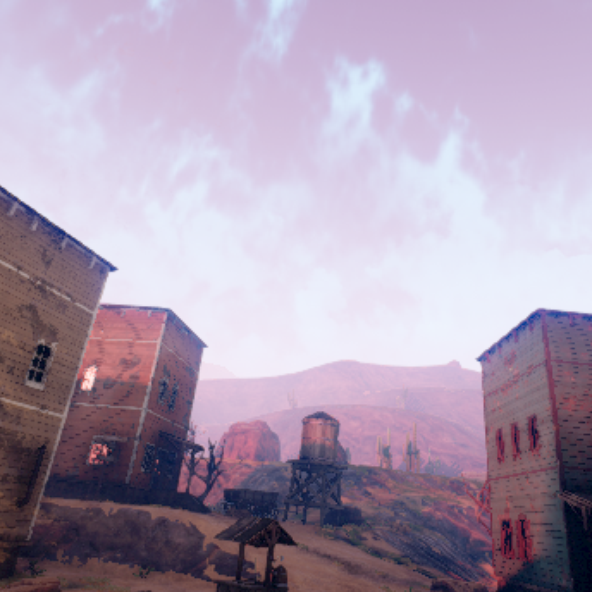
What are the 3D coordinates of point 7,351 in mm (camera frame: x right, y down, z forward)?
(-9553, 1652, 19337)

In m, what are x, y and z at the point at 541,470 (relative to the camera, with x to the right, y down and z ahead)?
(9.92, 6.78, 23.11)

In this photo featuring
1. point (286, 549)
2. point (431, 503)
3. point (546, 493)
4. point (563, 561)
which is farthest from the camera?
point (431, 503)

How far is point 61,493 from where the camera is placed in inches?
1323

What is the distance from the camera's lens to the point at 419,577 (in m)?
29.1

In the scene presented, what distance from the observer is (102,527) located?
26.5 meters

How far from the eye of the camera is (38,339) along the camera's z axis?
20.5 meters

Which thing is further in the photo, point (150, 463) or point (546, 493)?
point (150, 463)

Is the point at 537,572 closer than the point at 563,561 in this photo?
No

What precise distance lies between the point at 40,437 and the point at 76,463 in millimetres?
14204

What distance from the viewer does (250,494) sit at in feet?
123

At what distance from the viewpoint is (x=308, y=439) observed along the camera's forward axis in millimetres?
38549

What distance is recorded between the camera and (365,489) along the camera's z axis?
50923 millimetres

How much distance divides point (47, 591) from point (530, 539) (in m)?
17.9

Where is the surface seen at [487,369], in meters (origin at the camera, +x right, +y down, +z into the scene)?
(10.34, 3.66, 30.04)

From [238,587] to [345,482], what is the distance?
125ft

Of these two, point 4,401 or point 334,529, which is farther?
point 334,529

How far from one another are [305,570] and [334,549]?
7161 mm

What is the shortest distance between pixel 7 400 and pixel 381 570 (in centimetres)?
1878

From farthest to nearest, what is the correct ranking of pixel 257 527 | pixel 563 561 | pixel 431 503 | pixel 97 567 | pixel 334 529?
pixel 431 503 > pixel 334 529 > pixel 97 567 > pixel 563 561 > pixel 257 527

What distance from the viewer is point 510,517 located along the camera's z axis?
26117mm

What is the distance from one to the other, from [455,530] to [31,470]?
3550 centimetres

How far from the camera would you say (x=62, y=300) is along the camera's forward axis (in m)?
21.6
